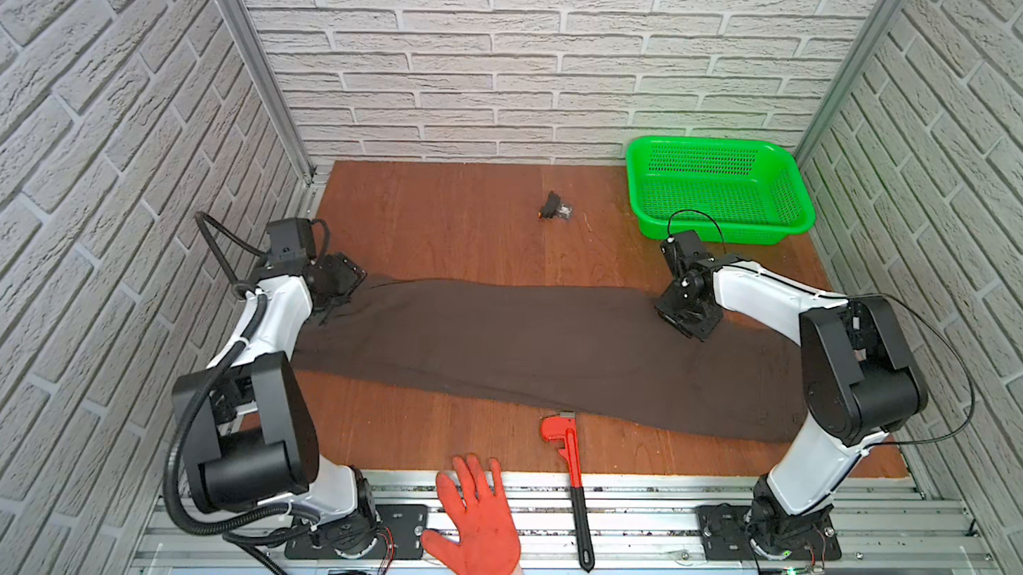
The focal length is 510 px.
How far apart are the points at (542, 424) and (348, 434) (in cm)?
32.5
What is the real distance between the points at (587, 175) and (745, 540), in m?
0.791
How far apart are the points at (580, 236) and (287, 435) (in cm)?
77.2
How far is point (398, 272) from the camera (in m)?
1.060
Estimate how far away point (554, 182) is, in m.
1.236
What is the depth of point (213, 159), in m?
0.906
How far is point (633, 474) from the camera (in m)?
0.816
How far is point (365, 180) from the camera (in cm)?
123.2
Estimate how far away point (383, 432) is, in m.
0.843
